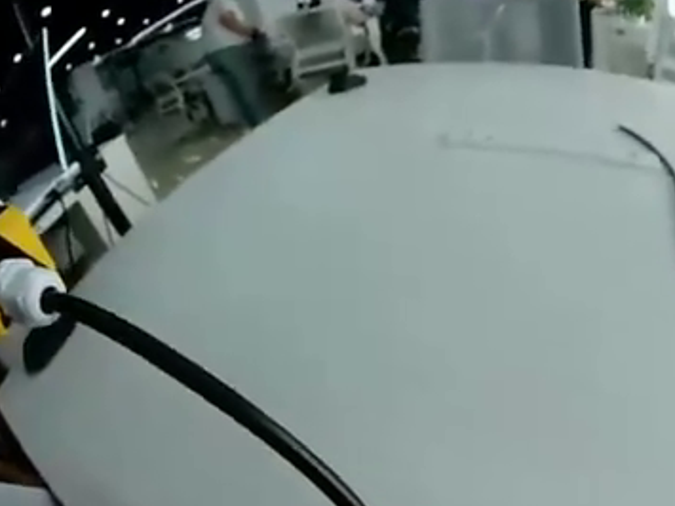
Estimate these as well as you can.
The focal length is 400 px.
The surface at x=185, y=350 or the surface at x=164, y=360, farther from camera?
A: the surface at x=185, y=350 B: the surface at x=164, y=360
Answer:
A
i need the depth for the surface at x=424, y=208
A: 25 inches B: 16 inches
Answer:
B
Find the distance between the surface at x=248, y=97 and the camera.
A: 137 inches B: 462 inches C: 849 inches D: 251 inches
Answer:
A
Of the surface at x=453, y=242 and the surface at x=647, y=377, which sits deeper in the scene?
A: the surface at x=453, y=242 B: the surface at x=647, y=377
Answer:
A
